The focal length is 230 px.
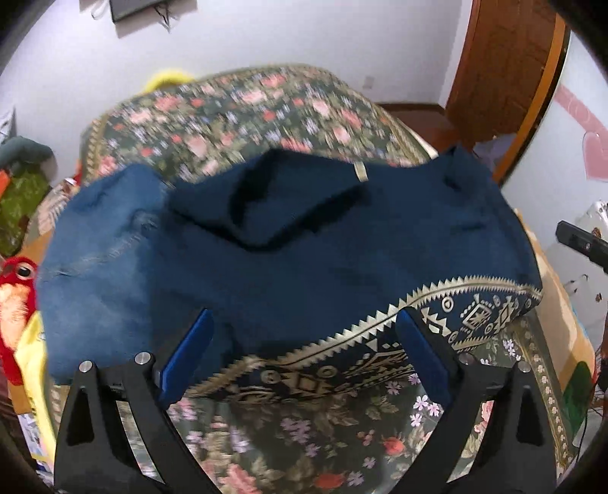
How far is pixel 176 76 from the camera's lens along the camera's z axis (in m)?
0.82

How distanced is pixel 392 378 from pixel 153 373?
182 millimetres

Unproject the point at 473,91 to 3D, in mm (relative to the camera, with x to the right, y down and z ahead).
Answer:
(1349, -1231, 1186)

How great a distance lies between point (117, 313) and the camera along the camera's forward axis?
14.3cm

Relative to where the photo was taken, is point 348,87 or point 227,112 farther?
point 348,87

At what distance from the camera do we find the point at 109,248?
0.19 m

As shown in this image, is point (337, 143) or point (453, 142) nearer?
point (337, 143)

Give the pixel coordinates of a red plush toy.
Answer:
(15,300)

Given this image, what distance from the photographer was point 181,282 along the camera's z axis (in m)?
0.15

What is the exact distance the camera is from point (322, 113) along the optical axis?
38.3 centimetres

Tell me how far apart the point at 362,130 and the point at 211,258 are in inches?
15.38

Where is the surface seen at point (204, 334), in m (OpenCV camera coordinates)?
(-0.045, 0.040, 0.093)

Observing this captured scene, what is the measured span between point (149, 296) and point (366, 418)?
20.8cm

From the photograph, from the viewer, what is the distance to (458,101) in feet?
4.55

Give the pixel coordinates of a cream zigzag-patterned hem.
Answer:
(471, 315)

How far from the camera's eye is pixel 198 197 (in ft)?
0.59

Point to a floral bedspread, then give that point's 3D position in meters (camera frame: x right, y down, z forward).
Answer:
(243, 114), at (-0.121, -0.260, 0.400)

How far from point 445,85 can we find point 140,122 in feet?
7.34

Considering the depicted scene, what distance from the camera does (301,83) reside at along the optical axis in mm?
417

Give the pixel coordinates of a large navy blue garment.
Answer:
[304,258]

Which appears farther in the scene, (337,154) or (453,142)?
(453,142)
